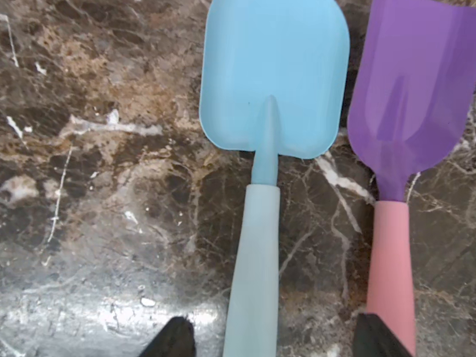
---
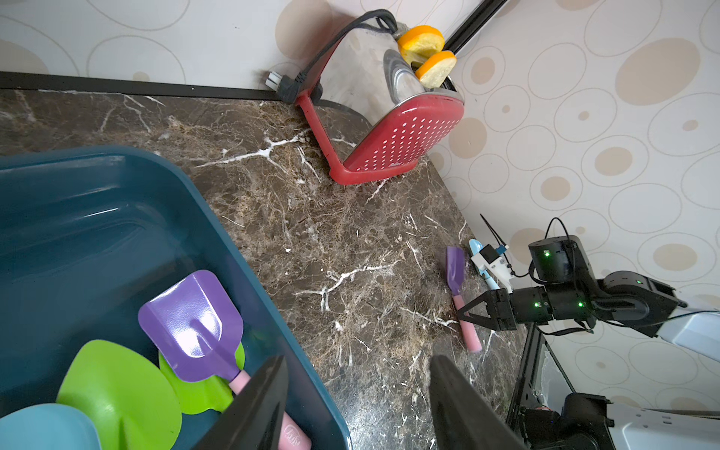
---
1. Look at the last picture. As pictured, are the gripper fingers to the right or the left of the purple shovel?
right
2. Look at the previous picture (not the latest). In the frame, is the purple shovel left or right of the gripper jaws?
right
